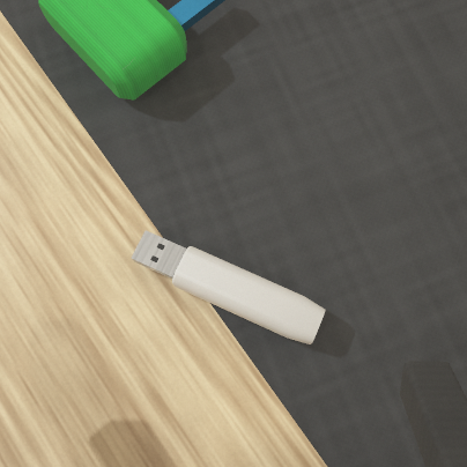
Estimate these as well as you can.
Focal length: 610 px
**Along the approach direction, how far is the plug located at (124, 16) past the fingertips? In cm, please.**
6.8 cm

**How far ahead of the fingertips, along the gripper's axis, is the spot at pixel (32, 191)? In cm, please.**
5.4 cm

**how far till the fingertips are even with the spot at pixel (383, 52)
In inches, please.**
3.2 in

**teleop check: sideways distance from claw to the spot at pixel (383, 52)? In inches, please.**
right by 2.1 in

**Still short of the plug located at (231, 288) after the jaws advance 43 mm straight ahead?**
no

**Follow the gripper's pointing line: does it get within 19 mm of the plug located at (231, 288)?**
yes

